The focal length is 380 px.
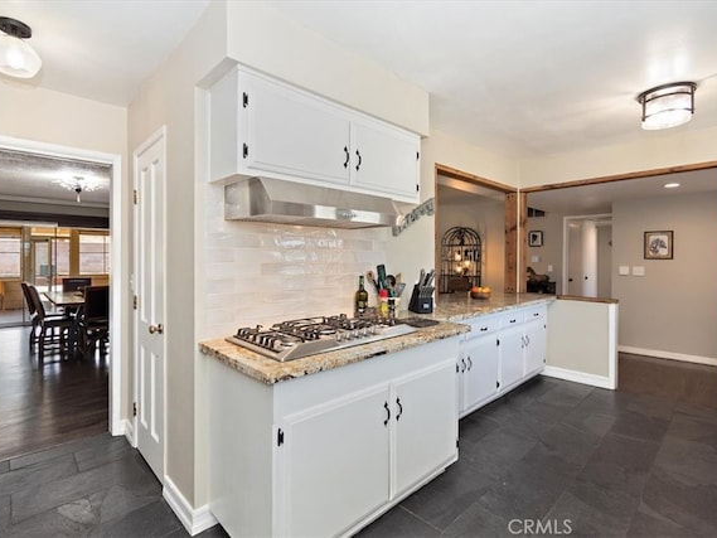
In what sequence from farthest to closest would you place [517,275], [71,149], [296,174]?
[517,275] → [71,149] → [296,174]

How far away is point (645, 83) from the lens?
2.62 m

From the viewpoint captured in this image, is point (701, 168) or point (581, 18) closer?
point (581, 18)

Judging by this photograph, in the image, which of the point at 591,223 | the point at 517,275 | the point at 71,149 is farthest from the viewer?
the point at 591,223

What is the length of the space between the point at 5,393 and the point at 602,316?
601 cm

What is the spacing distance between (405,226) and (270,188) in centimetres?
158

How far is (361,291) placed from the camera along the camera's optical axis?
257 centimetres

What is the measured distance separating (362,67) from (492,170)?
243 cm

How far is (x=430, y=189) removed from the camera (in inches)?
129

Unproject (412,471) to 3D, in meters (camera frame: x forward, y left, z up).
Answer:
(2.04, -0.29, -1.10)

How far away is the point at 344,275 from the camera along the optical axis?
2.55 meters

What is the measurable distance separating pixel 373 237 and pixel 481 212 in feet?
16.1

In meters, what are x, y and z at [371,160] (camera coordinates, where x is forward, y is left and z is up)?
(2.30, -0.07, 0.66)

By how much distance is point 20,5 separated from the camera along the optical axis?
168 centimetres

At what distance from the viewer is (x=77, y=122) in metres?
2.56

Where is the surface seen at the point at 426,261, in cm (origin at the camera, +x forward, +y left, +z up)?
(321, -57, 6)

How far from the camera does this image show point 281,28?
1.80 metres

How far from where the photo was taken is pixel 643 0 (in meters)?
1.79

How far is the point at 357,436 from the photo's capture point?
1.73m

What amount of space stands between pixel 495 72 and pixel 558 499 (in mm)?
2563

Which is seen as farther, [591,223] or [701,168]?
[591,223]

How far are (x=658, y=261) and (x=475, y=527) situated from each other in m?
5.36

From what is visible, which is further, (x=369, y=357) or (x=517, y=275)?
(x=517, y=275)
